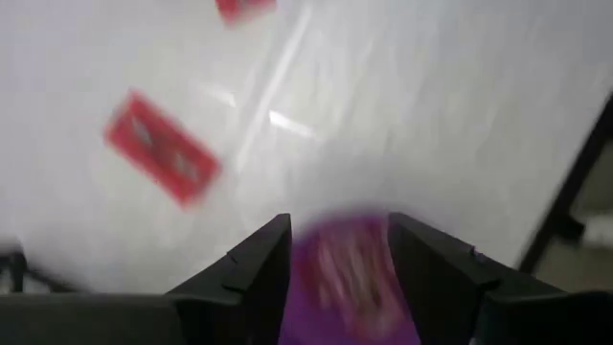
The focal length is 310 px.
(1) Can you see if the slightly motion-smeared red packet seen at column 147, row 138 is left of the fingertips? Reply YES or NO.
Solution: YES
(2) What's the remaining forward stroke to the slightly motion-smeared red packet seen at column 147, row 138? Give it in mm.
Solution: About 201 millimeters along the axis.
